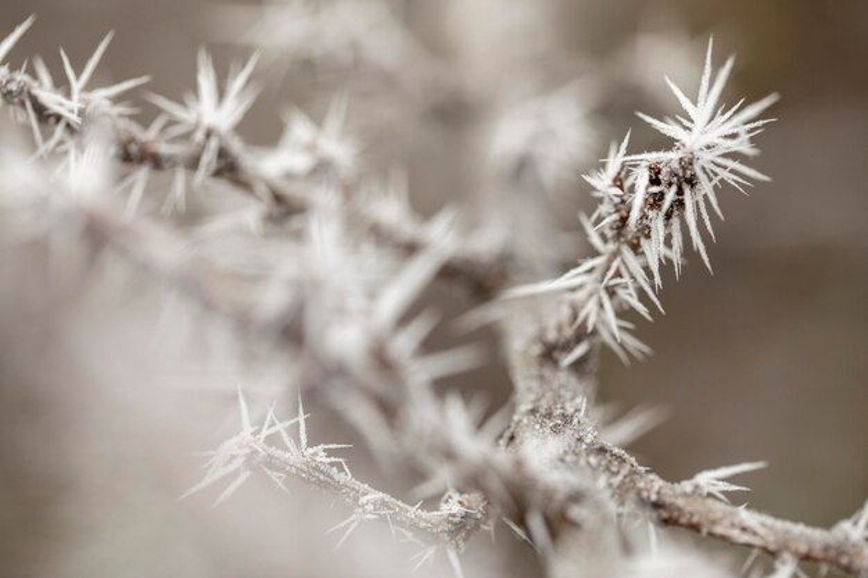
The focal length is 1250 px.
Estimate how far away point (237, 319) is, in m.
0.17
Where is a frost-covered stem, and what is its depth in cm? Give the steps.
Pixel: (372, 499)
Edge pixels: (241, 441), (474, 530)
Size in pixels = √((474 - 241)² + (530 - 441)²) = 249 px
Physical size ≈ 2.8 cm
Distance = focal length × physical size / size in pixels = 1250 × 2.8 / 249 = 14.1 cm
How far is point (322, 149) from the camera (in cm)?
18.0
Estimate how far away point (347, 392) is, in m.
0.13
